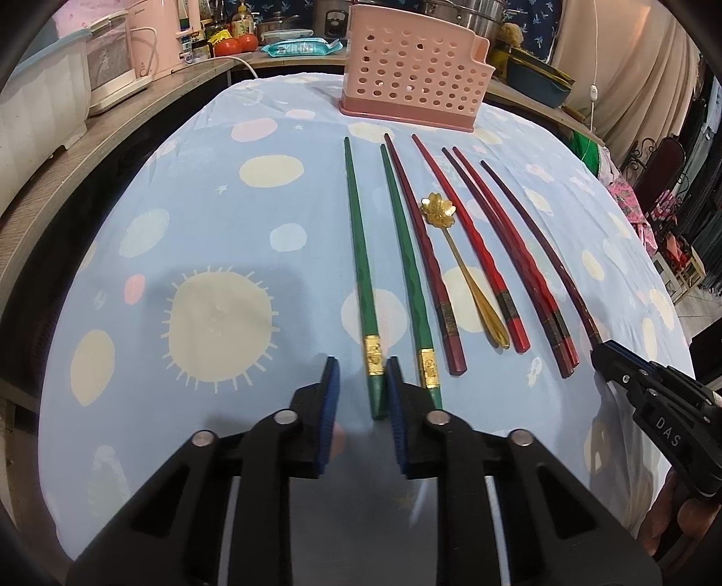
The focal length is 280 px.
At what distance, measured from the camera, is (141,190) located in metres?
0.180

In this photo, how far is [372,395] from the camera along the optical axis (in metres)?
0.120

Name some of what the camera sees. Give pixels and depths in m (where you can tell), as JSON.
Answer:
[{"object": "wooden counter", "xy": [90, 135]}, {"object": "gold flower spoon", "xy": [455, 253], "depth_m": 0.175}, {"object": "pink perforated basket", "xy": [410, 86], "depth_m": 0.260}]

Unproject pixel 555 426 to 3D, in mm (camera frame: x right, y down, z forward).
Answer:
(110, 76, 115)

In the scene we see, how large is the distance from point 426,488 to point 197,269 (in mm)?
168

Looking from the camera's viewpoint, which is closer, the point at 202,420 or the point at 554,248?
the point at 202,420

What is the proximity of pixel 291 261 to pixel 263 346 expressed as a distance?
0.173 ft

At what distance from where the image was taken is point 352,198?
0.622 feet

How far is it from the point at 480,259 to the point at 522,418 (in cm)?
10.5

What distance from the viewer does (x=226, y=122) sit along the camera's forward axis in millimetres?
249

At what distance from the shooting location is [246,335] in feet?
0.418

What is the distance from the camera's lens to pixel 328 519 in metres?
0.086

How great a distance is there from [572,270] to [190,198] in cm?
31.6

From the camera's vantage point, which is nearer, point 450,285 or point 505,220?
point 450,285

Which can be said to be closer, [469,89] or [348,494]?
[348,494]

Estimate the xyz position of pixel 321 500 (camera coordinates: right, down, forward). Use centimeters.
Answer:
(-1.7, 8.7, 9.1)

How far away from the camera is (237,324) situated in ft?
0.426

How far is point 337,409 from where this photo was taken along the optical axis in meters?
0.115
